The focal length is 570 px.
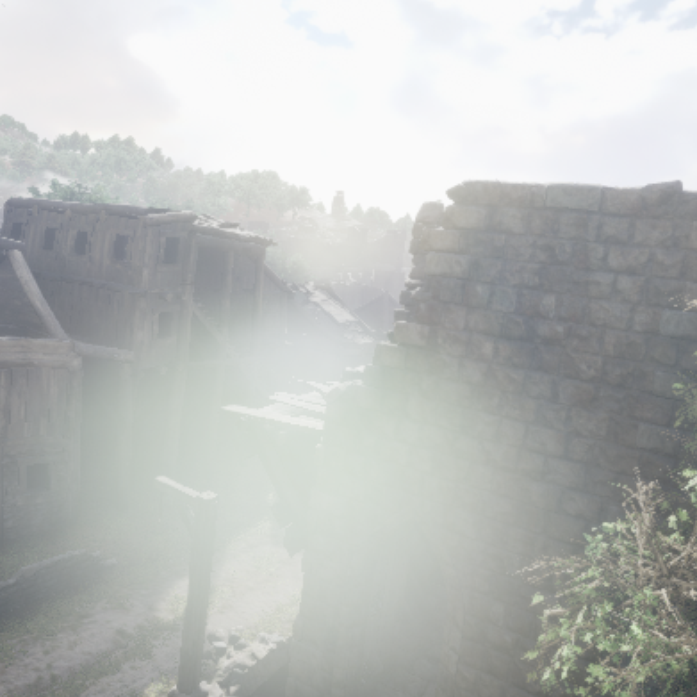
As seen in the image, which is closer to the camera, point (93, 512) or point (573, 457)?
point (573, 457)

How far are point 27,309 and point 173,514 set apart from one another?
882cm

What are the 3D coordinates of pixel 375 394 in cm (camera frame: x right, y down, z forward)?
(46, 78, 1019)

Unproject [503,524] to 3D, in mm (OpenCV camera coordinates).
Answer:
(2459, 2779, 9554)

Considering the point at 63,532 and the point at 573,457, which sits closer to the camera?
the point at 573,457

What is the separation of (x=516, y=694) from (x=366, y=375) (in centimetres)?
551

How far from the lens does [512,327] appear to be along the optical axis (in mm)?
9200

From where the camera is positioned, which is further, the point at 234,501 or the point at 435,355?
the point at 234,501

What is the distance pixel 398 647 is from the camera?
13223 millimetres

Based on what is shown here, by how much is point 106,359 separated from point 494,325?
552 inches

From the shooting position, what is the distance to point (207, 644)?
1387cm

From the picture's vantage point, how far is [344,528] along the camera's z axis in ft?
35.1

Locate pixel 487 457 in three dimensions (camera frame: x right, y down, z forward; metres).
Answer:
(2.23, 1.72, 9.55)

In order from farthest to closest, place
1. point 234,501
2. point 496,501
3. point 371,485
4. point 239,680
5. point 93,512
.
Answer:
point 234,501
point 93,512
point 239,680
point 371,485
point 496,501

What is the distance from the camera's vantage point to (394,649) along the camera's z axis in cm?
1227

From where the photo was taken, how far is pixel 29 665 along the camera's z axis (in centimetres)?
1208

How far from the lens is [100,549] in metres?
17.5

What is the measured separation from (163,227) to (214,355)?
7.43 m

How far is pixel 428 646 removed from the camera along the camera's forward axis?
1345 cm

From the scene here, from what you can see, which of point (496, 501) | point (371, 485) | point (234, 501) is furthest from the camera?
point (234, 501)

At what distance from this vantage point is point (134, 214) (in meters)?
20.1

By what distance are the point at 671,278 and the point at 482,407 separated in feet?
10.9

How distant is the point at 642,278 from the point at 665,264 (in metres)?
0.35
